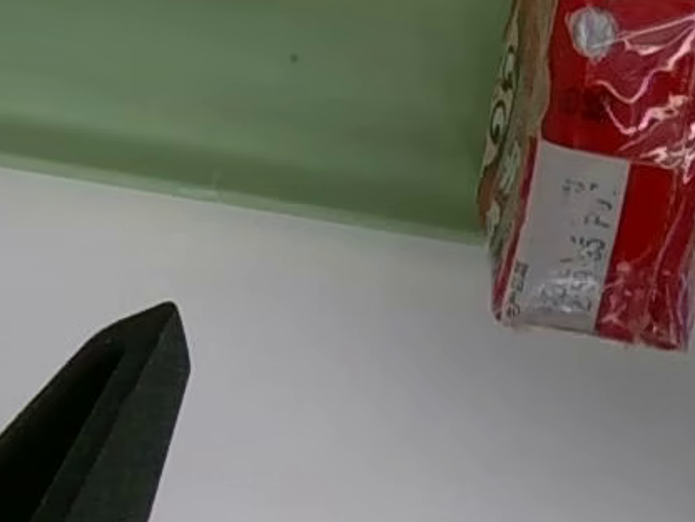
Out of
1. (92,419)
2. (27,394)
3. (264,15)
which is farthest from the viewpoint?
(27,394)

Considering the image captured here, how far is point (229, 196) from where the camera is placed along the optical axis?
0.763ft

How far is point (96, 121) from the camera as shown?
0.239m

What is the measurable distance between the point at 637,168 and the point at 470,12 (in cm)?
10.0

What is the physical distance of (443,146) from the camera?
0.752 ft

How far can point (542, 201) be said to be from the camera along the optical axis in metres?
0.134

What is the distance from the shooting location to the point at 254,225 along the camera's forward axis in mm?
240

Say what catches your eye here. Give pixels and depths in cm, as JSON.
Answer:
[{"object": "red carton", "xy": [620, 169], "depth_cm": 13.1}]

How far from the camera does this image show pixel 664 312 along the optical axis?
0.449ft

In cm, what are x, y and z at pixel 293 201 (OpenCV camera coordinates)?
(-1.1, -1.2, 23.6)

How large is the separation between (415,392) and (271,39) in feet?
0.263

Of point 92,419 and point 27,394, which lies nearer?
point 92,419

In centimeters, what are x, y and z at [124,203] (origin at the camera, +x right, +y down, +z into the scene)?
(-4.6, -1.1, 24.3)

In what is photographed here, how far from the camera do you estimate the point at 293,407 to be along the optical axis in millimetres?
248

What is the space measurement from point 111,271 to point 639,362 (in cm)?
11.7

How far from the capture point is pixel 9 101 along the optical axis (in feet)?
0.789
